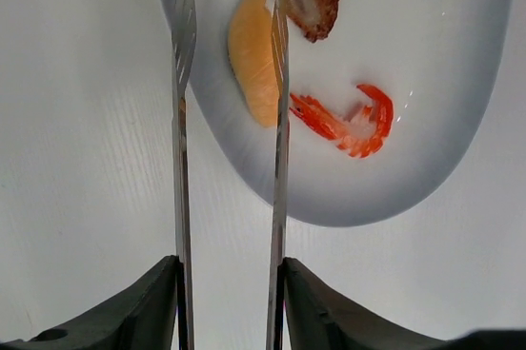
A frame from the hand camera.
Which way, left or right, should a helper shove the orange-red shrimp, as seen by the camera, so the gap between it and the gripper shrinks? left
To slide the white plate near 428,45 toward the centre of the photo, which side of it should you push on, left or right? right
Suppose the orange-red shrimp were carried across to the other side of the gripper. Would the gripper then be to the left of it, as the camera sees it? no
